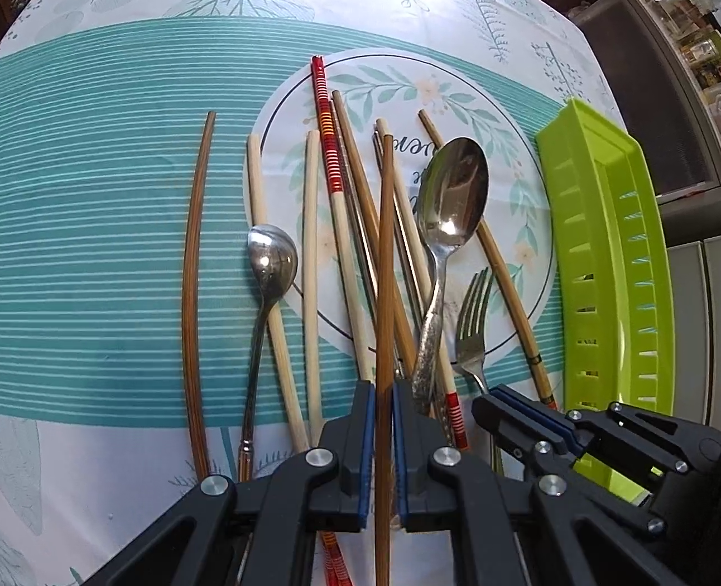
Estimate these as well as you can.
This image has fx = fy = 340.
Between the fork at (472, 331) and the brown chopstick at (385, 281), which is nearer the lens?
the brown chopstick
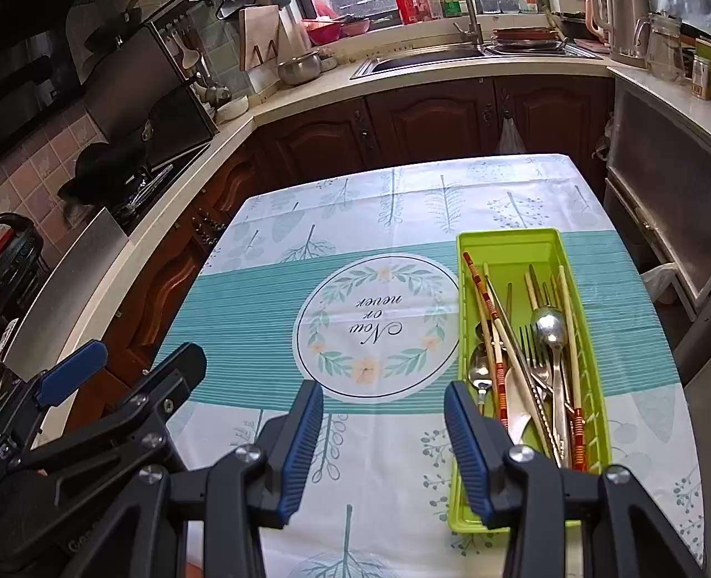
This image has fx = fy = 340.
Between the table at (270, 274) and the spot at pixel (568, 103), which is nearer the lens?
the table at (270, 274)
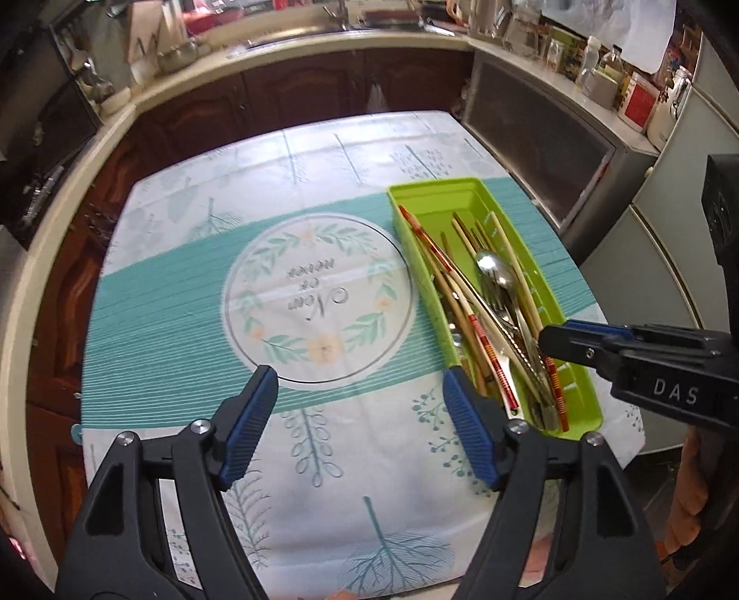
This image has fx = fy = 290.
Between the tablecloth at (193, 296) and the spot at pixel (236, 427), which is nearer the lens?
the spot at pixel (236, 427)
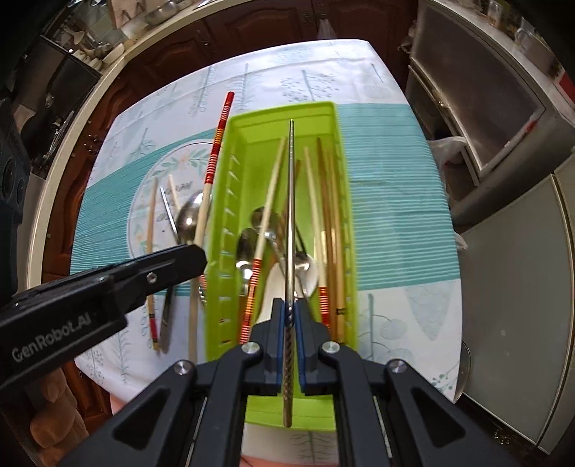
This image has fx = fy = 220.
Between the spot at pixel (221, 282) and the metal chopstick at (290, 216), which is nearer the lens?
the metal chopstick at (290, 216)
